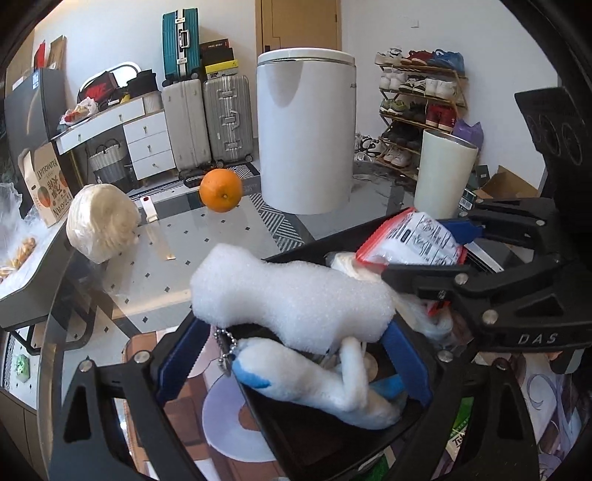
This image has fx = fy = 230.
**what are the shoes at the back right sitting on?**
The shoes are on a multi-tier shoe rack against the wall.

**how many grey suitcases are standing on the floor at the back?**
There are two grey suitcases on the floor.

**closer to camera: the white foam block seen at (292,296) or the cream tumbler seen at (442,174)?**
Between the white foam block seen at (292,296) and the cream tumbler seen at (442,174), the one more in the foreground is the white foam block.

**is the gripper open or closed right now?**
It's open, with the jaws spread wide apart.

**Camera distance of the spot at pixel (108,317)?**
The spot at pixel (108,317) appears at a camera distance of 17.4 cm.

